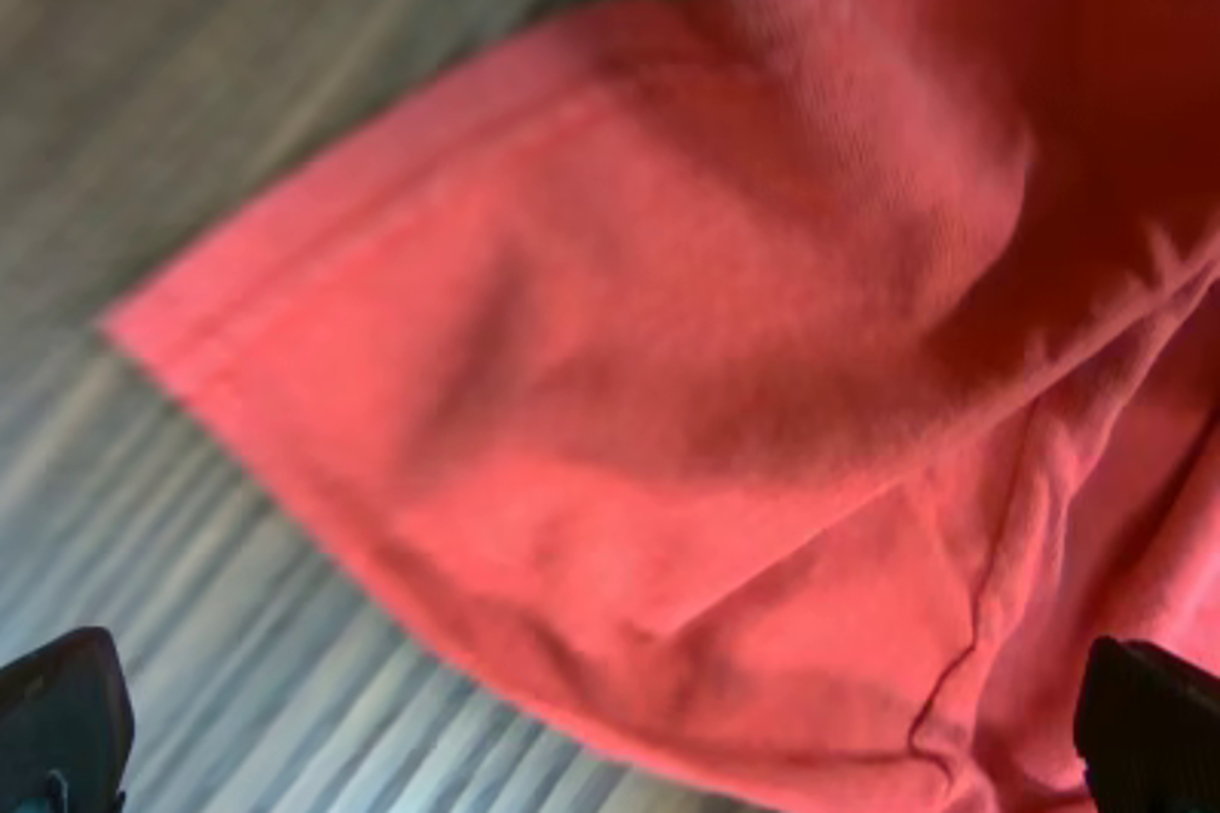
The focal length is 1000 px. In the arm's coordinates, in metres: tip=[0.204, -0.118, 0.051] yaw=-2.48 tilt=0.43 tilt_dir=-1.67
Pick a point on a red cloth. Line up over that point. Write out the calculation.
Red cloth: pixel (772, 356)
Where the gripper would land: (506, 497)
Offset right in the picture ≈ 0.044 m
Offset up in the picture ≈ 0.020 m
Picture right, in the arm's axes = (cos(yaw), sin(yaw)) = (cos(-2.48), sin(-2.48)) = (-0.789, -0.614)
Picture up, in the arm's axes = (-sin(yaw), cos(yaw)) = (0.614, -0.789)
Move = offset right × picture right + offset up × picture up = 0.044 × (-0.789, -0.614) + 0.020 × (0.614, -0.789) = (-0.022, -0.043) m
Target = tip + move = (0.204, -0.118) + (-0.022, -0.043) = (0.182, -0.161) m
Length of the move = √((-0.022)² + (-0.043)²) = 0.048 m
Already lined up (within 0.02 m)? 0.048 ≥ 0.02, so no
